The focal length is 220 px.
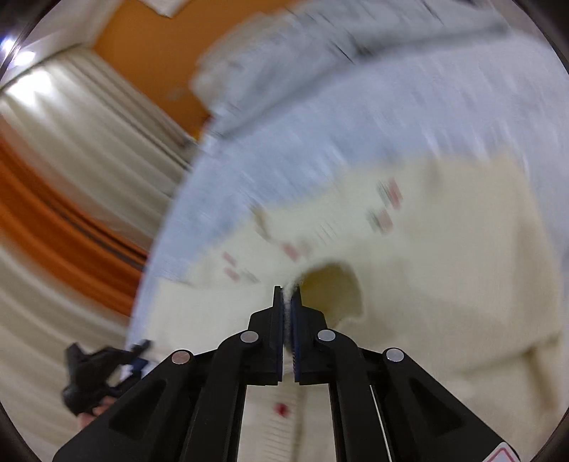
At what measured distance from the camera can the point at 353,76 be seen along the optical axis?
477 millimetres

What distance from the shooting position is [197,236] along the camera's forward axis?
0.464 metres

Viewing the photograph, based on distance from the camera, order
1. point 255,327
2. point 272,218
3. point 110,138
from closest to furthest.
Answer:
point 255,327 → point 272,218 → point 110,138

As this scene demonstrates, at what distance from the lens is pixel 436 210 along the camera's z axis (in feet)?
0.582

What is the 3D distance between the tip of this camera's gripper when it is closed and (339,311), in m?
0.085

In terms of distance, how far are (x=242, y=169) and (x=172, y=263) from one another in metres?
0.284

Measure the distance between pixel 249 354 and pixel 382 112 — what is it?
0.400 m

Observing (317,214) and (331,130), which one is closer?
(317,214)

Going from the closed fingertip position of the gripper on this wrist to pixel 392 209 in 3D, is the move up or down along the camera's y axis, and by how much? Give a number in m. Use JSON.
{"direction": "up", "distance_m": 0.068}

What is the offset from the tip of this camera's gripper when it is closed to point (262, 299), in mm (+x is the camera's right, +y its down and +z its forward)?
(-27, 34, 125)

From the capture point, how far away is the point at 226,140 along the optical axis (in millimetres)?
772

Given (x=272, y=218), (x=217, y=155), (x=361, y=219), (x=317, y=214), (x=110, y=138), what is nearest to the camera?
(x=361, y=219)

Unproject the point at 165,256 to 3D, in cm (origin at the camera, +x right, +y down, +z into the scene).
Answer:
(-32.3, 4.5, 54.1)

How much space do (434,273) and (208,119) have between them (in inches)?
76.64

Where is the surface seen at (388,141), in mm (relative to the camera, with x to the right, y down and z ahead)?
(147, -138, 265)

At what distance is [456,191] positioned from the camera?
0.170 meters

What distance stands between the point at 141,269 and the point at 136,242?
0.578 feet

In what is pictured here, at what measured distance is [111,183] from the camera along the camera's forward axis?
42.11 inches

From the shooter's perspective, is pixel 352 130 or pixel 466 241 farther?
pixel 352 130

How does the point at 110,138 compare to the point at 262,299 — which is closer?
the point at 262,299

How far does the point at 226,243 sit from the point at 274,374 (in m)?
0.323

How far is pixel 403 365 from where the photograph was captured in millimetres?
62

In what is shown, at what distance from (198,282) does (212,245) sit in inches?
3.05

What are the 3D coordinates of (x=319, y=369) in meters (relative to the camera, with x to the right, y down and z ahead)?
(0.013, 0.047, 0.070)

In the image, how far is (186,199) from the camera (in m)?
0.701

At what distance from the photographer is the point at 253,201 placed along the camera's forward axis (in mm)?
395

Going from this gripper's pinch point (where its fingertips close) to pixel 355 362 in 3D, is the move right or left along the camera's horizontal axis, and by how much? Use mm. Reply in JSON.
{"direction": "right", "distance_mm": 24}
